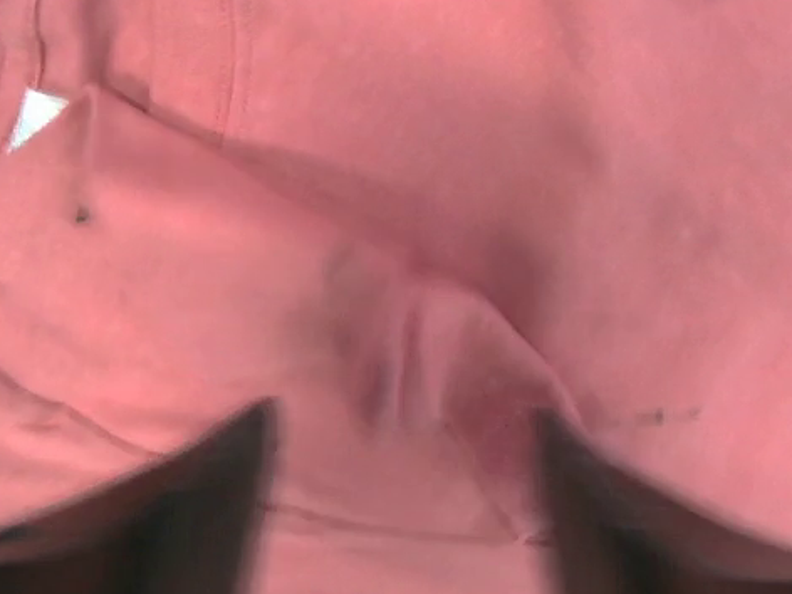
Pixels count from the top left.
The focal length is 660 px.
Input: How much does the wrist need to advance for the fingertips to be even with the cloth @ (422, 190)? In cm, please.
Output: It's 8.1 centimeters.
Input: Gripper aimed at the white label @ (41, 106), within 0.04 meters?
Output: No.
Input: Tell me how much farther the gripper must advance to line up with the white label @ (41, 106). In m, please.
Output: I'd say 0.076 meters.
